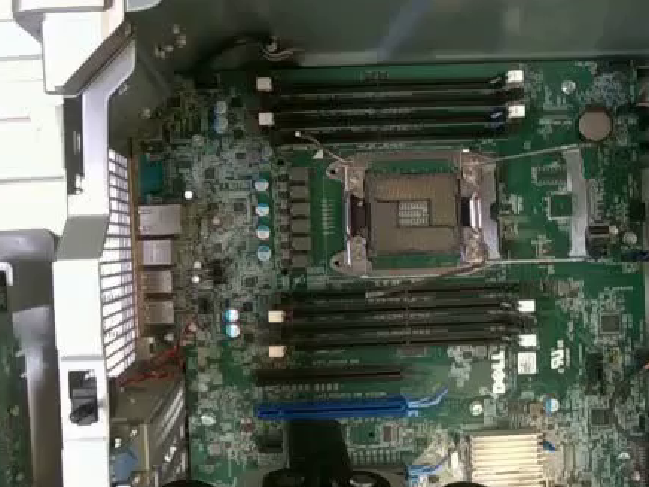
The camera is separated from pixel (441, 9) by 28.9cm.
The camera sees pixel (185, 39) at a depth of 29.7cm.
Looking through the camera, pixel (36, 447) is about 35.3cm away.
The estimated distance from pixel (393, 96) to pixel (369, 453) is 21.9cm.
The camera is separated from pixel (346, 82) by 36.0cm.
